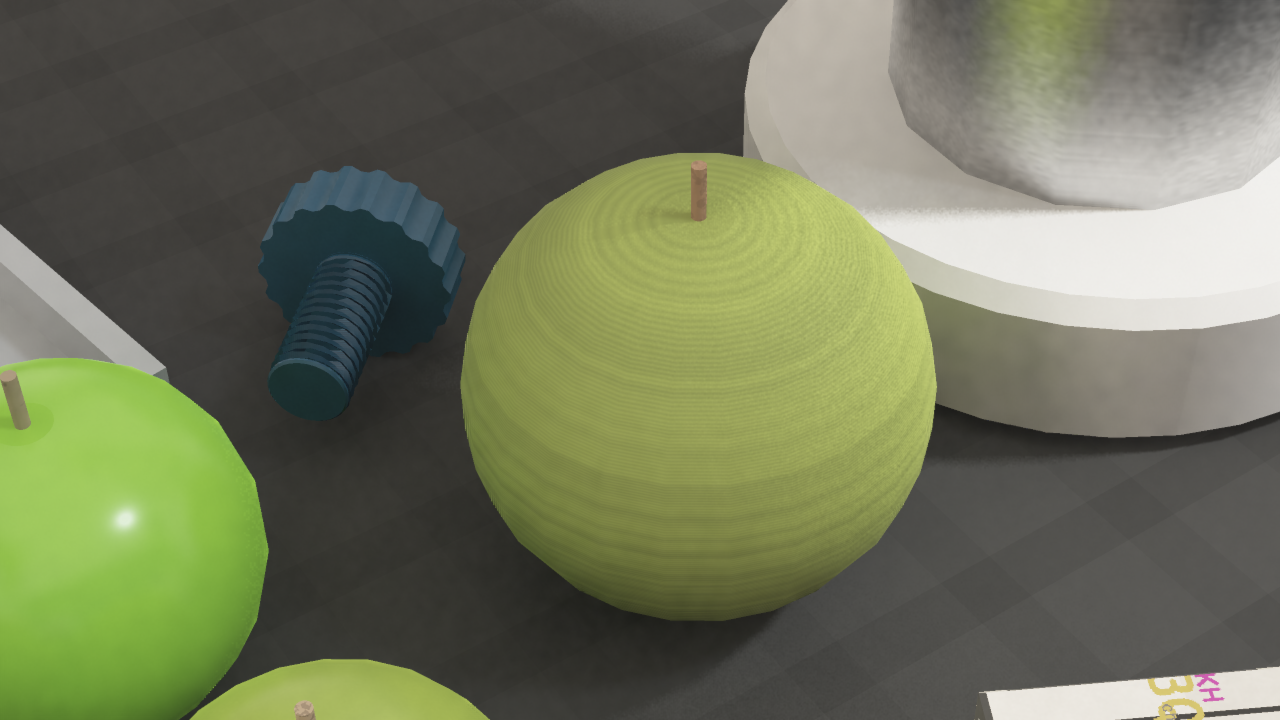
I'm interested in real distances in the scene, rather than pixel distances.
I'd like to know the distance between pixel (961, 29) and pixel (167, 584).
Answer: ~17.5 centimeters
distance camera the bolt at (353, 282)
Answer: ~39.6 centimeters
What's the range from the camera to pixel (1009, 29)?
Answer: ~37.7 centimeters
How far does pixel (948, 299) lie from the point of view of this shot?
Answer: ~38.4 centimeters
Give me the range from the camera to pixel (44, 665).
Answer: ~31.2 centimeters
